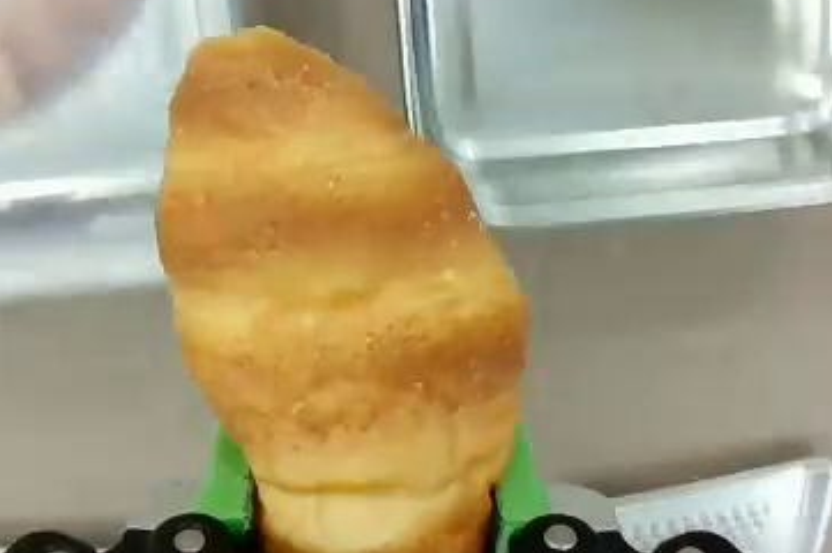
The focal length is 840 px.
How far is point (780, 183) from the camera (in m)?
0.247
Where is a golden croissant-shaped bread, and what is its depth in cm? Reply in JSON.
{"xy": [349, 305], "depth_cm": 10.7}
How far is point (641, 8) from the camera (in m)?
0.282
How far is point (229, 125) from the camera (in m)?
0.112
